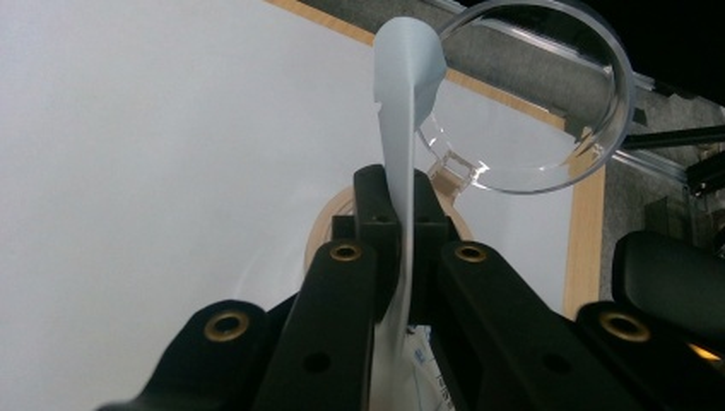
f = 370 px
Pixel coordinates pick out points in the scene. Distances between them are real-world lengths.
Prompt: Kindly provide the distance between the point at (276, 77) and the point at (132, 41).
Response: 11.6 cm

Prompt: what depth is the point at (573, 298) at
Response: 29.1 cm

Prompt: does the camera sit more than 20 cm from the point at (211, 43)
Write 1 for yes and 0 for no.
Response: 1

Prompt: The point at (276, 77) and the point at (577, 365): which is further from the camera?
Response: the point at (276, 77)

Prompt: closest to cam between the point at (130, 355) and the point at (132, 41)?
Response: the point at (130, 355)

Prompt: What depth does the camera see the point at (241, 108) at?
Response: 29.1 cm

